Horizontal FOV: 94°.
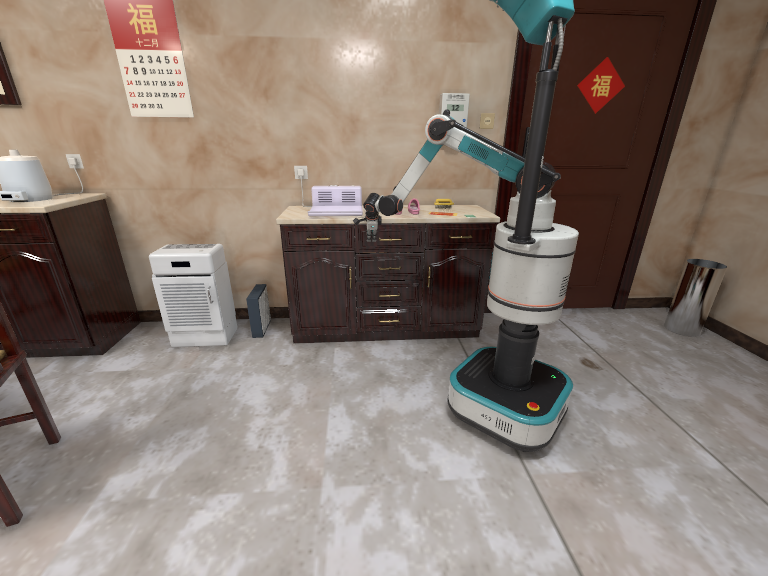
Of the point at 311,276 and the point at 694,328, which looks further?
the point at 694,328

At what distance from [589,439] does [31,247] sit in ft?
9.23

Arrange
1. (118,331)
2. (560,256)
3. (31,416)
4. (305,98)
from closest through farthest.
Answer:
(560,256)
(31,416)
(305,98)
(118,331)

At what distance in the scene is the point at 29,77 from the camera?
1914 mm

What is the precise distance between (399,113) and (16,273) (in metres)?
2.23

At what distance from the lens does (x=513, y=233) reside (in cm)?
128.2

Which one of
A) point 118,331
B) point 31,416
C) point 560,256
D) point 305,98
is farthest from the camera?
point 118,331

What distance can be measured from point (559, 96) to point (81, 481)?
3.00 metres

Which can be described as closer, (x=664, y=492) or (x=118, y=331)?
(x=664, y=492)

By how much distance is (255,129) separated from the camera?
2.09 m

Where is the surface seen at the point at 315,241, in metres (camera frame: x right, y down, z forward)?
(-0.376, -0.255, 1.956)

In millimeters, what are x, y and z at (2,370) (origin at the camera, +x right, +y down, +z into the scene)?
(-1328, 287, 1241)

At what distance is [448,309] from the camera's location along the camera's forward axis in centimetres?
218.2

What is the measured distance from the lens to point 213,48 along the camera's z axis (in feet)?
6.32

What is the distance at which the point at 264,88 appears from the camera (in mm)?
2016

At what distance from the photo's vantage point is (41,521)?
47.24 inches

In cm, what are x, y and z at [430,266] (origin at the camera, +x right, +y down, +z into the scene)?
(26.9, -12.4, 206.3)

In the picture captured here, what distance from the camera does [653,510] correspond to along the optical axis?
1.25 m

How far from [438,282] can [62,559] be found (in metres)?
1.87

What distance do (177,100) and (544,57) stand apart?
6.375ft

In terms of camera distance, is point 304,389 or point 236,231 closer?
point 304,389

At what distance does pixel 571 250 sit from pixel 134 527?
176.5cm

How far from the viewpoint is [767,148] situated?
209.4cm
